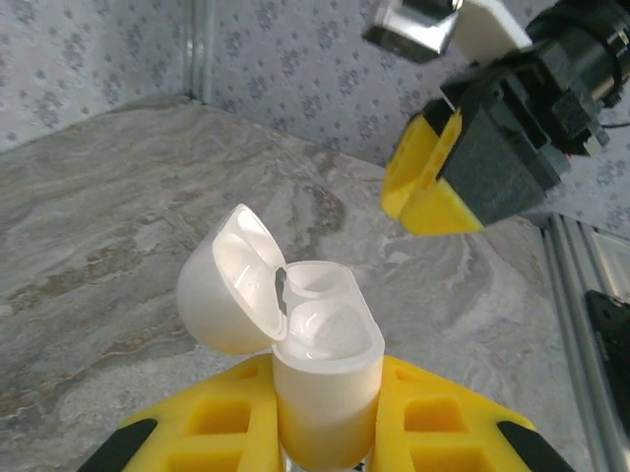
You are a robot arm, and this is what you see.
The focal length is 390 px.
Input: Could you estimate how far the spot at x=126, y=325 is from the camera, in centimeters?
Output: 33.1 cm
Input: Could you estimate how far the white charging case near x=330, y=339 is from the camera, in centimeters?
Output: 7.2 cm
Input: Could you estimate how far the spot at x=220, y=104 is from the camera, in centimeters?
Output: 80.5 cm
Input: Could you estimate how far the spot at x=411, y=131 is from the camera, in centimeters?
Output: 24.6 cm
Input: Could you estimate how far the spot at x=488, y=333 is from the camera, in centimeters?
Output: 42.1 cm
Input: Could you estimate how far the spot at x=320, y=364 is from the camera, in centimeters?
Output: 6.5 cm
